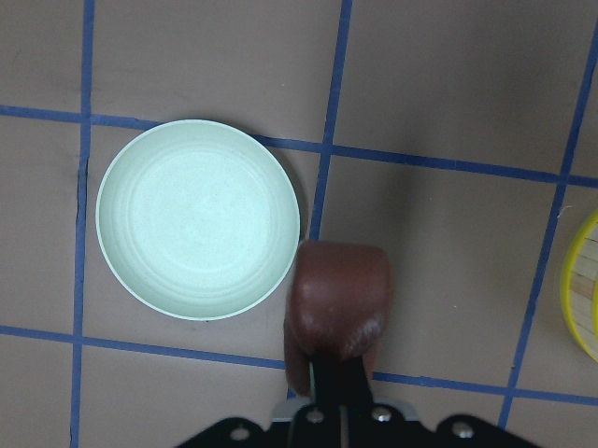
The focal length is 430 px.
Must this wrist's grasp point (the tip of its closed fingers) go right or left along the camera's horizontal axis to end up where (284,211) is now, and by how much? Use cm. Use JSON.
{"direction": "left", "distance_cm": 3.1}

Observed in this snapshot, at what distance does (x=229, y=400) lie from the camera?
49.0 centimetres

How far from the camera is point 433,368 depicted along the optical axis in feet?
1.573

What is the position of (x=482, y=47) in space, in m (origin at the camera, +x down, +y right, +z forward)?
(-0.171, 0.174, 0.417)

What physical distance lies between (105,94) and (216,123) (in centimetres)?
12.2

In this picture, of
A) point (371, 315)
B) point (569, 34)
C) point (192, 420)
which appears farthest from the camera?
point (192, 420)

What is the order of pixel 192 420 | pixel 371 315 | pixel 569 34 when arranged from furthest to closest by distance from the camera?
pixel 192 420
pixel 569 34
pixel 371 315

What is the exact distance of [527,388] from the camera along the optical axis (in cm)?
48.3

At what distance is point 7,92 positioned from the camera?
42.8 cm

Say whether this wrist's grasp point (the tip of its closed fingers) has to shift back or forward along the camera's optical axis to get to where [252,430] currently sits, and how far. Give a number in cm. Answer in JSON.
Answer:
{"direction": "back", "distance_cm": 5.3}

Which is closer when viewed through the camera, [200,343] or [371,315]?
[371,315]

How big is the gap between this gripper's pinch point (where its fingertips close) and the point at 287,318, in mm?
29

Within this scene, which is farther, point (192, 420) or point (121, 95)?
point (192, 420)

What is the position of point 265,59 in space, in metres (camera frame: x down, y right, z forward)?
(-0.160, -0.036, 0.421)

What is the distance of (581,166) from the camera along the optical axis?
0.437 m

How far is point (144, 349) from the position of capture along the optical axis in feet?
1.572

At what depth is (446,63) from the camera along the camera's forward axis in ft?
1.379

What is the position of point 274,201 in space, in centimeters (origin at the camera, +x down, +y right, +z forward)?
(-2.3, -2.9, 43.9)

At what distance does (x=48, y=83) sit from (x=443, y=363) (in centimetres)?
50.5

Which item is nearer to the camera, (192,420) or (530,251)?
(530,251)

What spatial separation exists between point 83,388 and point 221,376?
0.521ft

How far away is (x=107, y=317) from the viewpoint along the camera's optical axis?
47.2 centimetres

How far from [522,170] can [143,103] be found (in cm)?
38.8

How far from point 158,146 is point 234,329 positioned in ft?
0.687

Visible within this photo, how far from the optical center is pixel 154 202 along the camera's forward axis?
17.48 inches

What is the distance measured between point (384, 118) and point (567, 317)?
11.35 inches

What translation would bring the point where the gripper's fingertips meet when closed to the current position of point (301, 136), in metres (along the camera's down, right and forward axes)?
(-0.145, -0.014, 0.274)
